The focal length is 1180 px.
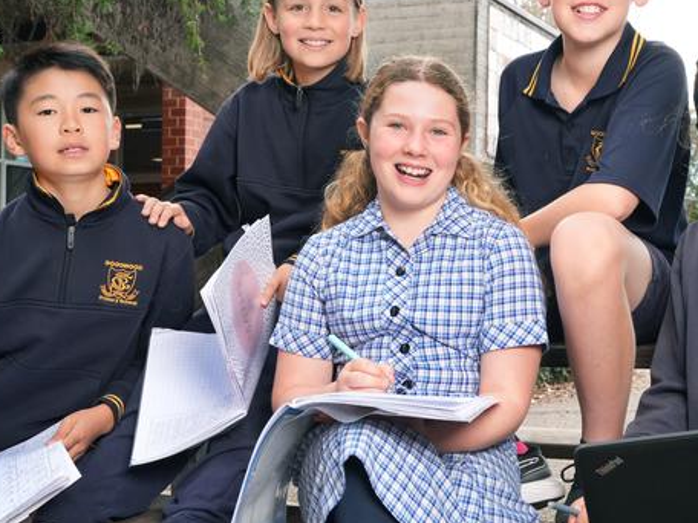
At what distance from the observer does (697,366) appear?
7.93 feet

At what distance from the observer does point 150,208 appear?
3.08m

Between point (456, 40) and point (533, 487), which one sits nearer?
point (533, 487)

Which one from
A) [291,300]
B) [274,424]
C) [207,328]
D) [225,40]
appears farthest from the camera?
[225,40]

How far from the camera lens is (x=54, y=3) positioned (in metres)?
6.69

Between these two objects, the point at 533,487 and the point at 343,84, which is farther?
the point at 343,84

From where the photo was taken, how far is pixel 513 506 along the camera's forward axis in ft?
7.60

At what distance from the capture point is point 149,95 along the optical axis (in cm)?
1414

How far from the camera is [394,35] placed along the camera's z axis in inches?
324

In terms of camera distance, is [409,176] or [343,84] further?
[343,84]

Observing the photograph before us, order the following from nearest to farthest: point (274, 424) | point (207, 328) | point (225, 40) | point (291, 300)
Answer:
1. point (274, 424)
2. point (291, 300)
3. point (207, 328)
4. point (225, 40)

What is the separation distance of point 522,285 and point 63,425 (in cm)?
110

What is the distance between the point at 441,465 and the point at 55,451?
869 millimetres

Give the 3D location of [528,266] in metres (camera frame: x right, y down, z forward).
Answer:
(0.38, 0.01, 2.49)

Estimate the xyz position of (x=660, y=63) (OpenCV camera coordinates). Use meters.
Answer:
(0.82, -0.52, 3.08)

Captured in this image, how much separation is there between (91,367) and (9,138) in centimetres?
68

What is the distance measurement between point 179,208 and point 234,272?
596 mm

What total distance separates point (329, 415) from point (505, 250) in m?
0.61

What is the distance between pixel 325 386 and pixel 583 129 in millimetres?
1111

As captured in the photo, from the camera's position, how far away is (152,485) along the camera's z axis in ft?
8.89

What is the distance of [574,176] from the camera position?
3145mm

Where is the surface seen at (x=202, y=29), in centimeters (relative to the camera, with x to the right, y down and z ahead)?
(-92, -147, 752)

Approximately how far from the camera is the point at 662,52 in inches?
123
